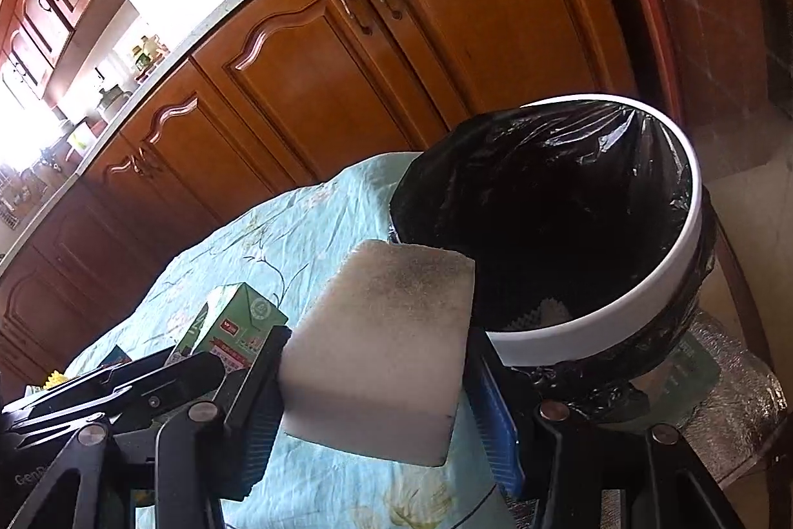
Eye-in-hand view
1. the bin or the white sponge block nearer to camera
The white sponge block
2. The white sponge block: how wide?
4.8 cm
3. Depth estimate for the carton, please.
17.9 cm
